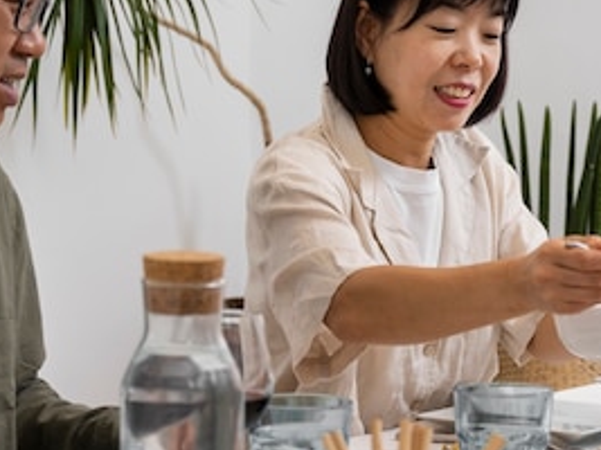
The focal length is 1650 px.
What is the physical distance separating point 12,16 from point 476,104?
101 centimetres

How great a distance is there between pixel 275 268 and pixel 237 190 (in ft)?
8.90

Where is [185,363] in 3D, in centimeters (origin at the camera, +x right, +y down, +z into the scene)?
(-9, 11, 129)

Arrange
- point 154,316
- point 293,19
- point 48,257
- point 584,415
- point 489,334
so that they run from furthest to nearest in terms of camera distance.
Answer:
point 293,19 > point 48,257 > point 489,334 > point 584,415 > point 154,316

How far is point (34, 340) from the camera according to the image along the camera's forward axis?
89.9 inches

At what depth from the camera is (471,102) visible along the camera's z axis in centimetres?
274

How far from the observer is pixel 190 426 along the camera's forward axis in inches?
51.0

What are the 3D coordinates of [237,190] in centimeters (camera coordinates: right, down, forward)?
(-20, -11, 520)

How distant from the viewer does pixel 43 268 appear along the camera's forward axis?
14.6 feet

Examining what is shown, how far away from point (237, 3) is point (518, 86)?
36.7 inches

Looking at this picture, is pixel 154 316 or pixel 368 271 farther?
pixel 368 271

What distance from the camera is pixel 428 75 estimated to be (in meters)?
2.67

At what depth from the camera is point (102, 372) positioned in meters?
4.71

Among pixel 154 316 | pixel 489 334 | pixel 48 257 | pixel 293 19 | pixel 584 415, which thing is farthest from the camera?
pixel 293 19

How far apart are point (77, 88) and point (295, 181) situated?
76.3 inches

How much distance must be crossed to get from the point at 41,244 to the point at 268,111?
4.01ft

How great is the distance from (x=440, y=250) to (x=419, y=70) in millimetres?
319

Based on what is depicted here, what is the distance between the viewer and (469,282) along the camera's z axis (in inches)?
88.2

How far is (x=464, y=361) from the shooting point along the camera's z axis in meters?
2.67

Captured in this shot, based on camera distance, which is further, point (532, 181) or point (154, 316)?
point (532, 181)

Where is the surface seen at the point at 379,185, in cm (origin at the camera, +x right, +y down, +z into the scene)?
(13, -6, 269)

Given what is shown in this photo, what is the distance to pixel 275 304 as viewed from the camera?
250 centimetres
